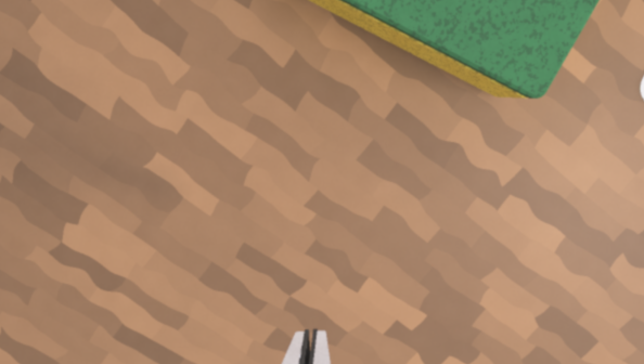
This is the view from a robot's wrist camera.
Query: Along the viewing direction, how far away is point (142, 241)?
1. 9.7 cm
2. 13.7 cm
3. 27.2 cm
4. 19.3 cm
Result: 4. 19.3 cm
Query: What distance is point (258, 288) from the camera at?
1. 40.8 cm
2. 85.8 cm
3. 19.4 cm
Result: 3. 19.4 cm
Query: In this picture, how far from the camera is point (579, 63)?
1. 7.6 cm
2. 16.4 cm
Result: 2. 16.4 cm
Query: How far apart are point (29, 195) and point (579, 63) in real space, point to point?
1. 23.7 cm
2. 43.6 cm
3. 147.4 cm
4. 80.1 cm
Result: 1. 23.7 cm
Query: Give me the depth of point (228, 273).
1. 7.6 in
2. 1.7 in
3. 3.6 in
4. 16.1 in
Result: 1. 7.6 in
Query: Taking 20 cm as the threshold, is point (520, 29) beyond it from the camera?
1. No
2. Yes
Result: 1. No
